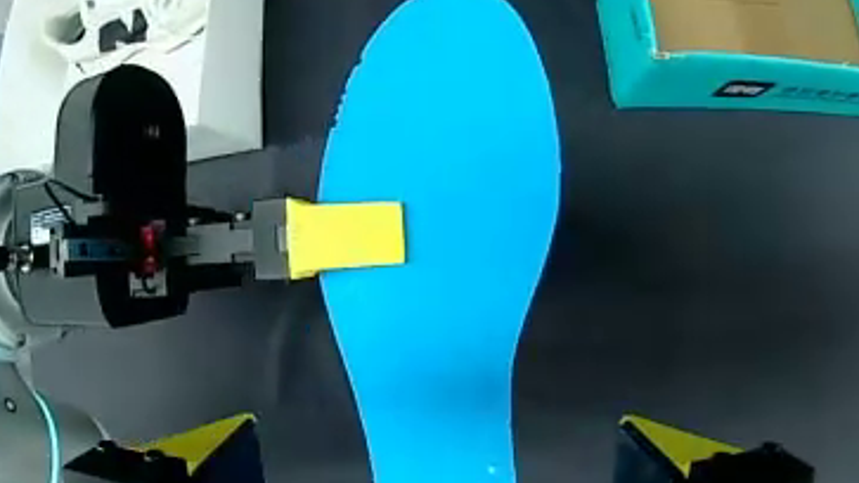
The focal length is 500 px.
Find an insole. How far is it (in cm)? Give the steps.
Pixel: (443, 133)
Edges: (323, 290), (533, 290)
Size in the image = 533 - 323 = 210 px
True size: about 7.6 cm
Depth = focal length * true size / size in the image = 500 * 7.6 / 210 = 18.1 cm
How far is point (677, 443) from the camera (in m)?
0.086
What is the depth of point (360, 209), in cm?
16.7
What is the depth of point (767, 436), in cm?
47.4
